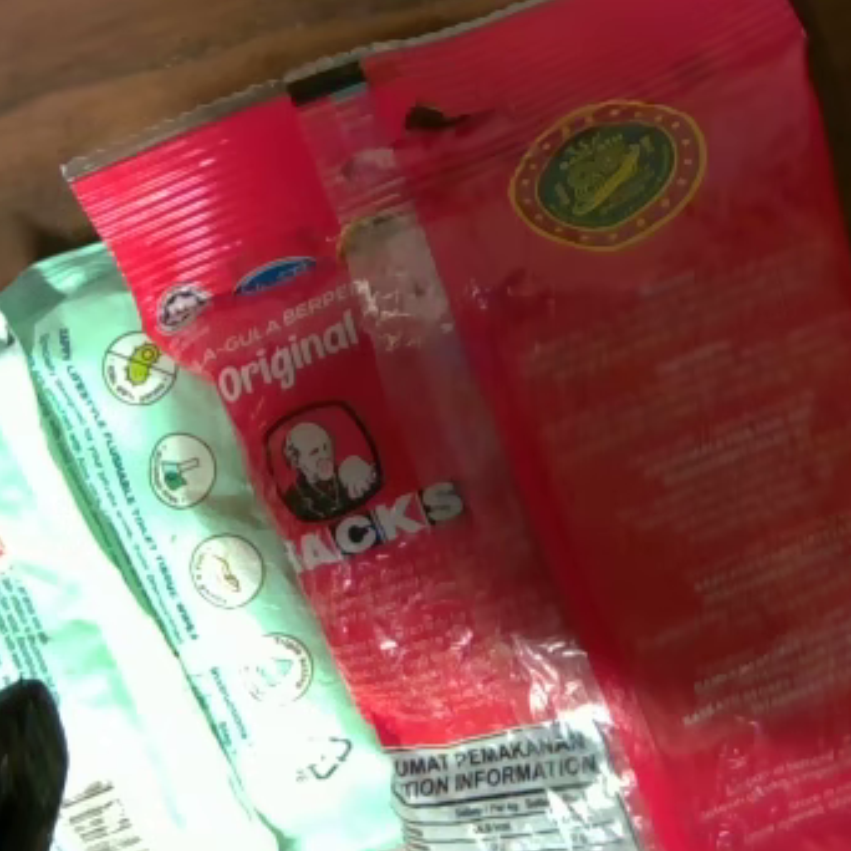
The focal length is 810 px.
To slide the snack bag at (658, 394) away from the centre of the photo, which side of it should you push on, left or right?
Left
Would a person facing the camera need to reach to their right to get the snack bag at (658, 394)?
No
